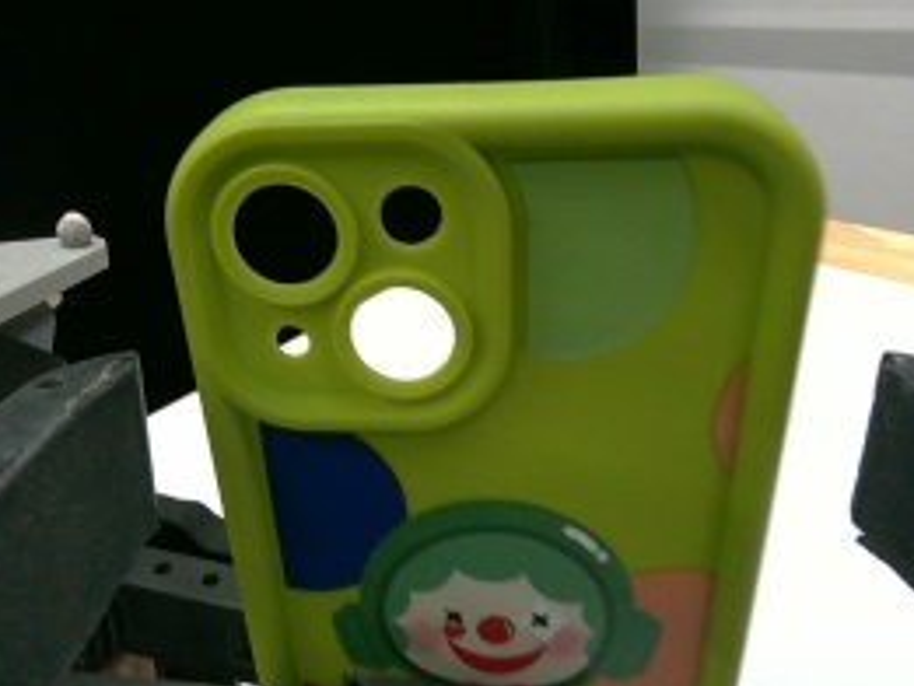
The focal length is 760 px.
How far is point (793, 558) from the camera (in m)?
0.279
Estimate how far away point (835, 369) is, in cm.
36.4
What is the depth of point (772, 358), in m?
0.075
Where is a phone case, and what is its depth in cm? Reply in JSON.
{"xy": [492, 267], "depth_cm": 7.4}
